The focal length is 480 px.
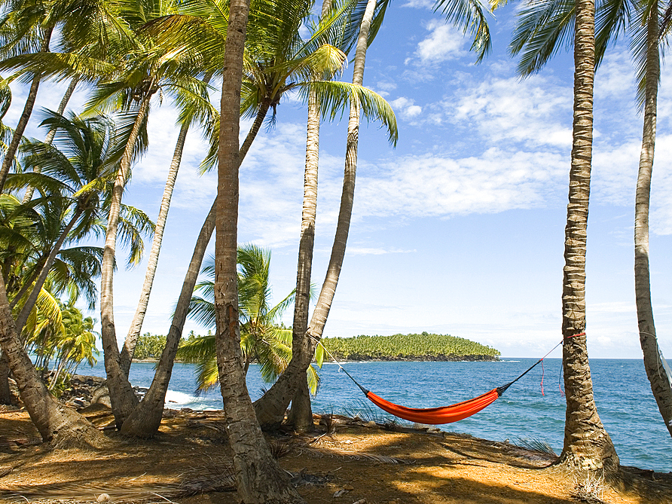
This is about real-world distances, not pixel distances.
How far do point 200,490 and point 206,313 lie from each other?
22.8ft

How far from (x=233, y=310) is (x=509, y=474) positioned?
3150 millimetres

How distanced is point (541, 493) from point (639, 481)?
1169 mm

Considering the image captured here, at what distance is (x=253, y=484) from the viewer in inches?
123

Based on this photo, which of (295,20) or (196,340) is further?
(196,340)

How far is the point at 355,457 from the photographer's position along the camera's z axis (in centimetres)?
501

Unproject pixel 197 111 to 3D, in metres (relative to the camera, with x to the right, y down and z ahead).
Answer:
(-2.14, -2.17, 7.40)

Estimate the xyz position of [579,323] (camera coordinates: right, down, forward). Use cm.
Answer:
(232, 68, 460)

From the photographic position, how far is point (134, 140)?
7484 millimetres

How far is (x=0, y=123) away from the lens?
9.94 meters

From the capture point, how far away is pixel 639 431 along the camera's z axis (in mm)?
14715

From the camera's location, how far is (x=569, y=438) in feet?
14.9

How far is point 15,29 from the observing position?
8552mm

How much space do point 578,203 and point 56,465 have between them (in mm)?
5698

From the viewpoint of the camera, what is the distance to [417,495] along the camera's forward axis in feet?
12.5

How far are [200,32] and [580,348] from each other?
5431mm

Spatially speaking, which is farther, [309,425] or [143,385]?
[143,385]

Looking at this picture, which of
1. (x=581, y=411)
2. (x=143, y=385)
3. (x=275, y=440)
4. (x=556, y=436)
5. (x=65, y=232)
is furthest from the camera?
(x=143, y=385)

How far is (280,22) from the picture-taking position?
600 centimetres

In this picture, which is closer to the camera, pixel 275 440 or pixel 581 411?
pixel 581 411

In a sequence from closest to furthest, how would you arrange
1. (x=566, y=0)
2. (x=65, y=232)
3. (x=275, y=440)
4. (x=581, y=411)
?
(x=581, y=411), (x=275, y=440), (x=566, y=0), (x=65, y=232)

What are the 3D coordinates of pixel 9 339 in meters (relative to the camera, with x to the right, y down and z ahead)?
(-3.40, 0.91, 4.95)

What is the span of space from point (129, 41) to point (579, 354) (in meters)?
7.78
